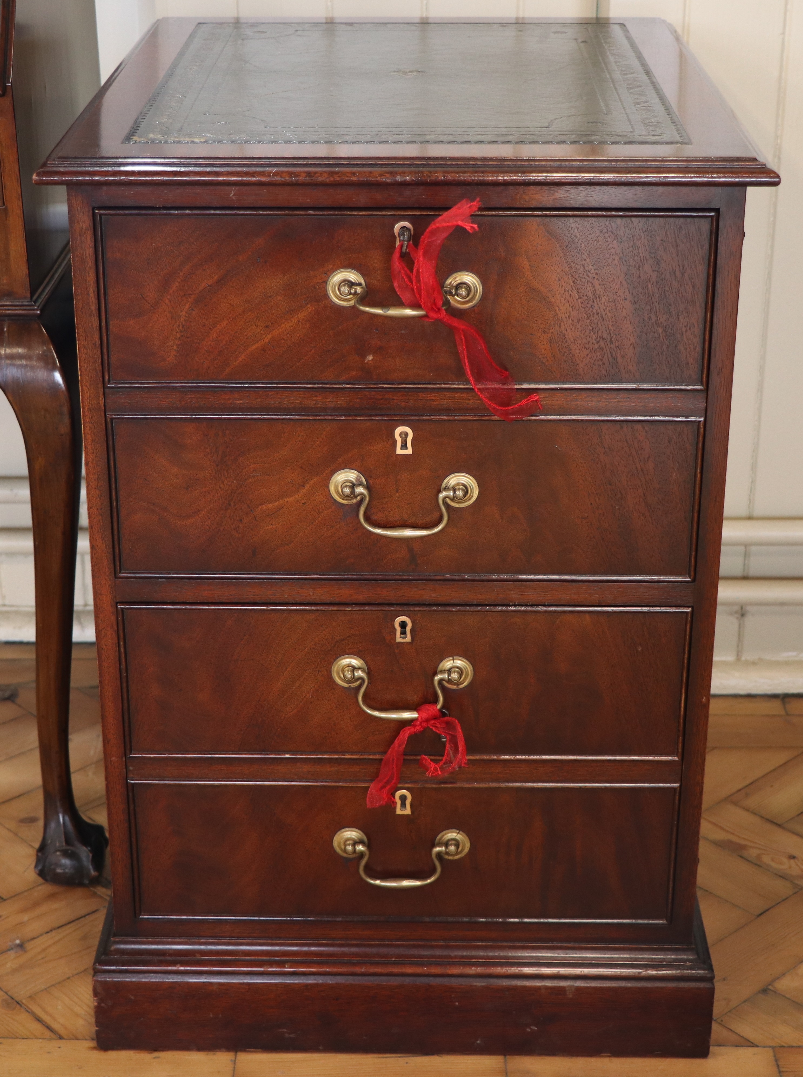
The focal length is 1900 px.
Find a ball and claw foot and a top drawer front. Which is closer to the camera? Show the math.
Ball and claw foot: pixel (71, 852), depth: about 162.9 cm
Top drawer front: pixel (312, 339), depth: about 130.3 cm
Compare the depths: 130.3 < 162.9
Answer: top drawer front
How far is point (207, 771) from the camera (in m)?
1.424
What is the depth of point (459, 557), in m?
1.363
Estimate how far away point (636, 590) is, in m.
1.369
